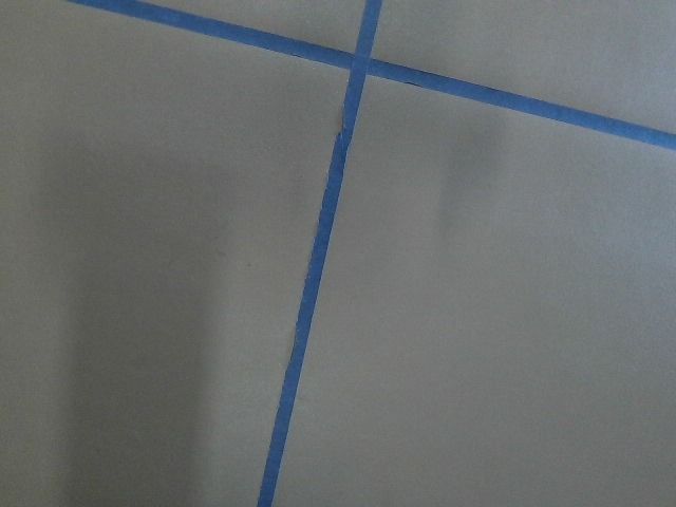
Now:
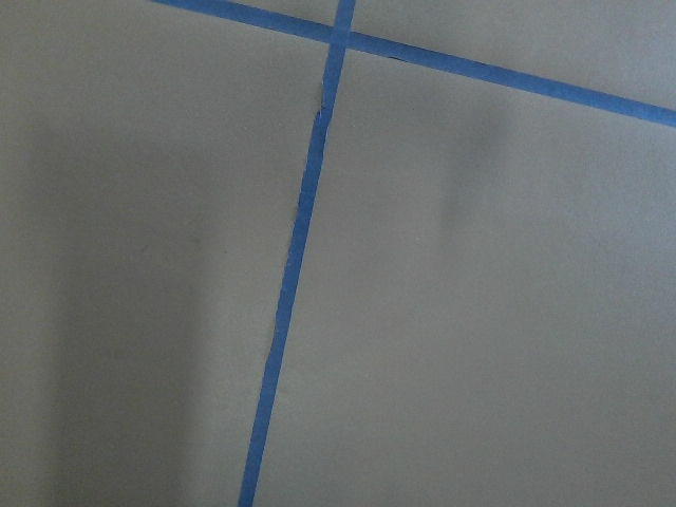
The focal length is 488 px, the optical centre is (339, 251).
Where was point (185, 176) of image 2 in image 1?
[212, 193]
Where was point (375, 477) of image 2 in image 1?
[389, 485]
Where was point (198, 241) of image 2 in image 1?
[223, 254]
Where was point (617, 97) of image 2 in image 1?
[622, 122]
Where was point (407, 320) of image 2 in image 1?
[421, 332]
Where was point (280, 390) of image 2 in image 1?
[298, 398]
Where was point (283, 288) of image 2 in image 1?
[303, 300]
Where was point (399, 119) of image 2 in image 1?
[415, 141]
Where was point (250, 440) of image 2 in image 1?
[269, 447]
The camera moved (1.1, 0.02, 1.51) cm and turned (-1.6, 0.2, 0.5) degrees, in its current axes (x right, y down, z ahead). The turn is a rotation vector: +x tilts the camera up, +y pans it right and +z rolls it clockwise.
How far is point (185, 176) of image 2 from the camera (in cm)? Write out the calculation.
Same point in image 1: (212, 193)
Lens distortion: small
Without the rotation = (212, 193) rotated by (1.6, -0.2, -0.5) degrees = (209, 180)
Disparity in x = 209 - 185 = 24 px
Pixels from centre = 209 - 339 = -130 px
Depth = (focal length × move right - pixels from centre × move ahead) / disparity = (488 × 1.1 - (-130) × 1.51) / 24 = (536.8 - (-196.3)) / 24 = 733.1 / 24 = 30.5 cm
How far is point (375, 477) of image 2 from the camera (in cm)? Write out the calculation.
Same point in image 1: (389, 485)
Lens distortion: small
Without the rotation = (389, 485) rotated by (1.6, -0.2, -0.5) degrees = (389, 468)
Disparity in x = 389 - 375 = 14 px
Pixels from centre = 389 - 339 = 50 px
Depth = (focal length × move right - pixels from centre × move ahead) / disparity = (488 × 1.1 - 50 × 1.51) / 14 = (536.8 - 75.5) / 14 = 461.3 / 14 = 33.0 cm
